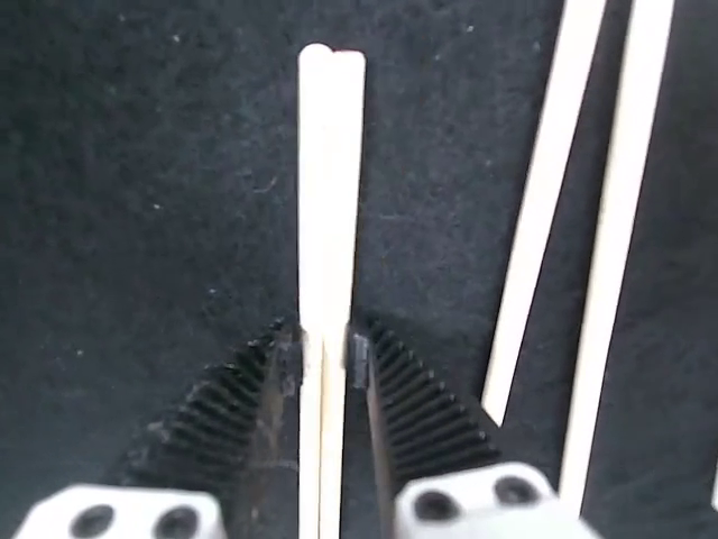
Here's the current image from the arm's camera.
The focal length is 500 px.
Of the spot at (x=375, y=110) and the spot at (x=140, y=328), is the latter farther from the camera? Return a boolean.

true

